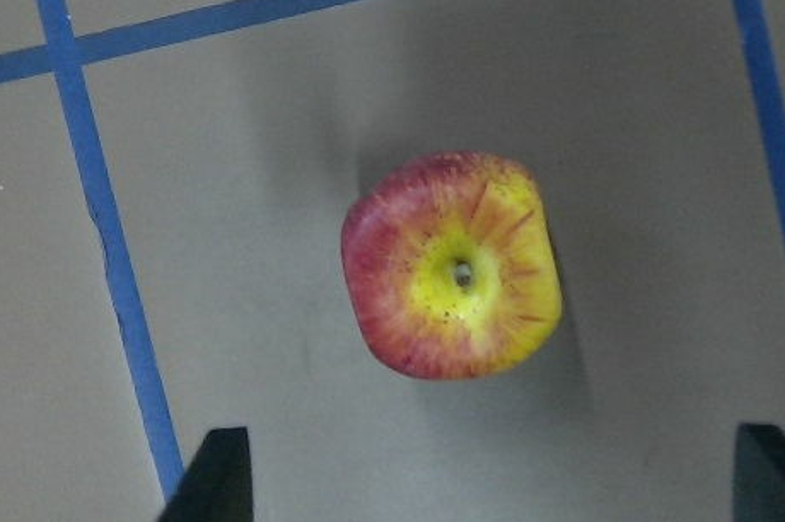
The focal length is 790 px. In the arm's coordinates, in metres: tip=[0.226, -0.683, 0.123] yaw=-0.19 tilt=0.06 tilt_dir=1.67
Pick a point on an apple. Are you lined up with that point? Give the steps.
Apple: pixel (454, 266)
Going straight down, the gripper lands at: (482, 343)
Error right in the image: about -0.008 m
Error up in the image: about 0.021 m
Image right, in the arm's axes = (cos(yaw), sin(yaw)) = (cos(-0.19), sin(-0.19)) = (0.982, -0.189)
Image up, in the arm's axes = (-sin(yaw), cos(yaw)) = (0.189, 0.982)
Move = error right * image right + error up * image up = -0.008 * (0.982, -0.189) + 0.021 * (0.189, 0.982) = (-0.004, 0.022) m
Target = tip + move = (0.226, -0.683) + (-0.004, 0.022) = (0.222, -0.661) m
Distance to move = sqrt((-0.004)^2 + 0.022^2) = 0.022 m
Lined up (within 0.02 m)? 0.022 >= 0.02, so no
